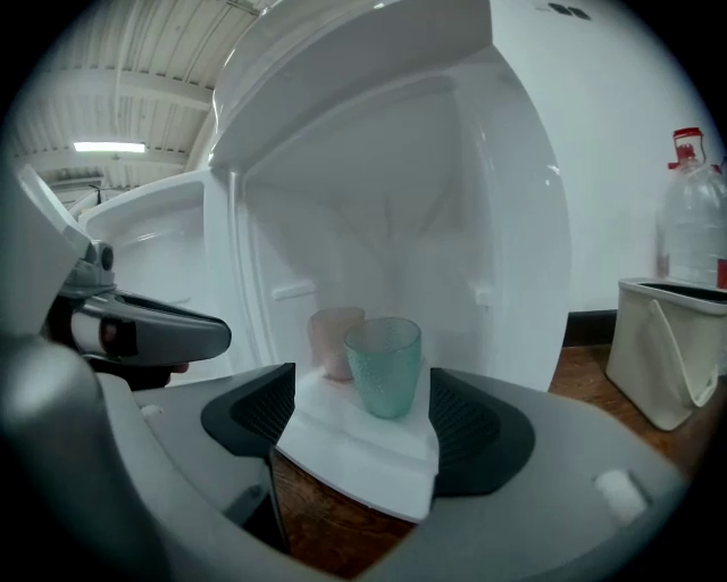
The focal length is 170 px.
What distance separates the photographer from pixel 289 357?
223 mm

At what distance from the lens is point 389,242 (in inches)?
10.59

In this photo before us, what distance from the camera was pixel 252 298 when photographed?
0.188 meters

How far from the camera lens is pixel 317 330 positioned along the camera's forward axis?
23.0 cm

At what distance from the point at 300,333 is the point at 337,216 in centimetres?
21.6

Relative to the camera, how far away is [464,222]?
209mm

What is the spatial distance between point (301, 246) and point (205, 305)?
0.511ft

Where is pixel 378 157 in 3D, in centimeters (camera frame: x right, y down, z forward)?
(2.0, -14.7, 17.0)

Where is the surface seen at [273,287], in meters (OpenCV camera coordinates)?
(-0.115, 0.003, 0.207)

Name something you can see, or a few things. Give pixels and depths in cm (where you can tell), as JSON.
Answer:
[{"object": "white shelf", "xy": [365, 449]}, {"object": "pink cup", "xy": [333, 338], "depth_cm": 22.0}, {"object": "teal green cup", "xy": [384, 367], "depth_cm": 13.9}]

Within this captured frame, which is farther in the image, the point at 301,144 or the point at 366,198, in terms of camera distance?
the point at 366,198

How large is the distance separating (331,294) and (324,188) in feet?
0.579

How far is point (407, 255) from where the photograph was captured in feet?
0.849

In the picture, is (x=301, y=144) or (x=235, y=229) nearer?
(x=301, y=144)

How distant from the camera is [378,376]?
14.3cm

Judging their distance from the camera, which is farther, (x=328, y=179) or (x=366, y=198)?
(x=366, y=198)

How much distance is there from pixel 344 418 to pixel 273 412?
0.516 ft

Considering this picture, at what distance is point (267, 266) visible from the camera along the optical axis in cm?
20.1
